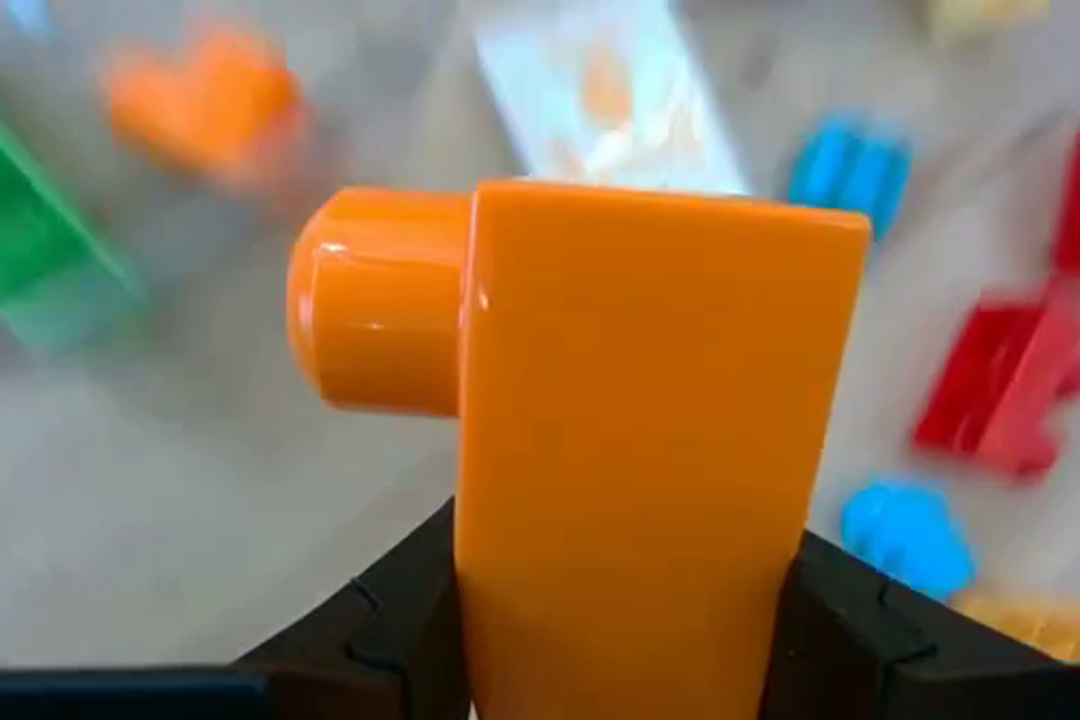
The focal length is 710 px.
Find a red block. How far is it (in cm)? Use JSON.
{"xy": [1022, 367], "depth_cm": 23.1}
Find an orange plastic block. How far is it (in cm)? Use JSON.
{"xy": [612, 322], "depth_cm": 7.1}
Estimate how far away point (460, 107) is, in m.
0.239
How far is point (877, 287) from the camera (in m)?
0.258
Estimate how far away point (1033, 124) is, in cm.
26.2
